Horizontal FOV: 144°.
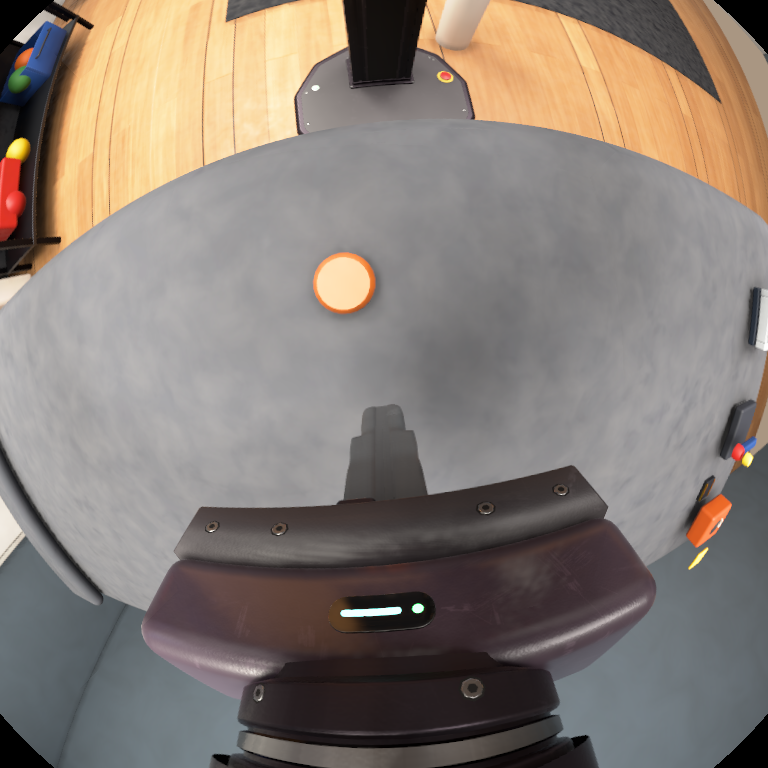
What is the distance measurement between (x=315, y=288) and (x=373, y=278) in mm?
45

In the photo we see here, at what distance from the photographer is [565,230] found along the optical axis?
214 mm

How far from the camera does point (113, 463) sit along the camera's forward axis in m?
0.293

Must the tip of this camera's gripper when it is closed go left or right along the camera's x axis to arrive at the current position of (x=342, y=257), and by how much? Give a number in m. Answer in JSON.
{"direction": "left", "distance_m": 0.031}

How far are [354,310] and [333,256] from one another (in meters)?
0.045

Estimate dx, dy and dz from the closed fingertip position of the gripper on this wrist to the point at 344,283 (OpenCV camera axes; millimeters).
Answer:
(-29, -95, 54)

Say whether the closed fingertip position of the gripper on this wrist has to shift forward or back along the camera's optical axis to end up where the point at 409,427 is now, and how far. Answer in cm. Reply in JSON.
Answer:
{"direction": "forward", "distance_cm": 11.5}

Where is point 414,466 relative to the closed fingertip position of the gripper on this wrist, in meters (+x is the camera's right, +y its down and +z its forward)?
(0.011, 0.009, -0.057)

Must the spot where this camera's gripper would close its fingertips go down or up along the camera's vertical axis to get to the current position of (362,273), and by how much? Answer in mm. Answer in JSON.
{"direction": "up", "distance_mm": 102}

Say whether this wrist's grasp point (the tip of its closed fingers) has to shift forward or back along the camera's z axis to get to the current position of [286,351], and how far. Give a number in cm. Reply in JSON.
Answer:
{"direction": "forward", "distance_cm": 8.6}

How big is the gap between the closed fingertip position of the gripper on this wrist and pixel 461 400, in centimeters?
12.7

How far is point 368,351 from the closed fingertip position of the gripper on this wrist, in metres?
0.101

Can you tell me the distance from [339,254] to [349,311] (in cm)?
4.5

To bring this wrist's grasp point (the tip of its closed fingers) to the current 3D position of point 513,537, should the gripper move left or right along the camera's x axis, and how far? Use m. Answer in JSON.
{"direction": "right", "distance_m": 0.028}

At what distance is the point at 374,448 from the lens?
0.120 meters

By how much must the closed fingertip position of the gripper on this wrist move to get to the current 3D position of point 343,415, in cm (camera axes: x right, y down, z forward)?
(-3.6, 0.8, 10.9)

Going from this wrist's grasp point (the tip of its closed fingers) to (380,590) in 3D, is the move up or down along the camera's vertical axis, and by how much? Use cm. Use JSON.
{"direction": "down", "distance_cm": 1.8}

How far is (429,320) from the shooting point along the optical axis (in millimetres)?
243

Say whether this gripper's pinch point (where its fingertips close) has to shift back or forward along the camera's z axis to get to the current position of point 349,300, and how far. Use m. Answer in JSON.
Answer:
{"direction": "forward", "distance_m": 0.059}

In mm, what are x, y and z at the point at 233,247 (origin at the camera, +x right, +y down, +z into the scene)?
(-125, -113, 215)
